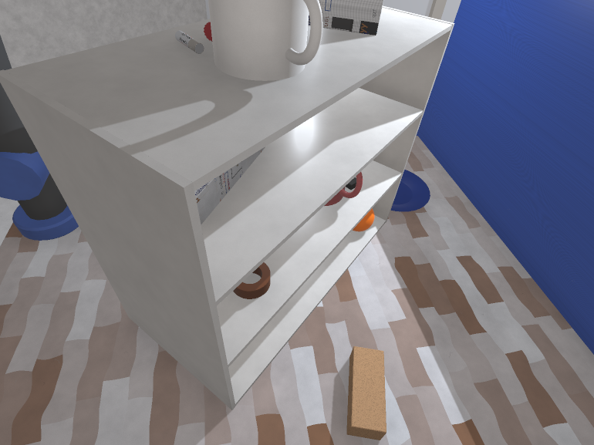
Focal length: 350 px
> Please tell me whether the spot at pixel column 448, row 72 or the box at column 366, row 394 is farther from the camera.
spot at pixel column 448, row 72
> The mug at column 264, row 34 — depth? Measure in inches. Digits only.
11.6
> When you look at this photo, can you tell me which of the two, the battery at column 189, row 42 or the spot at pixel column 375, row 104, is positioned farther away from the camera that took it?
spot at pixel column 375, row 104
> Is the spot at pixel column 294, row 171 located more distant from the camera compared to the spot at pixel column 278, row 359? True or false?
False.
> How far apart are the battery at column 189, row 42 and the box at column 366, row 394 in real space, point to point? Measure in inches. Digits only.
19.2
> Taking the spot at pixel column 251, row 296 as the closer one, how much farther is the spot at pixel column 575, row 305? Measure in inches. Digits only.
6.0
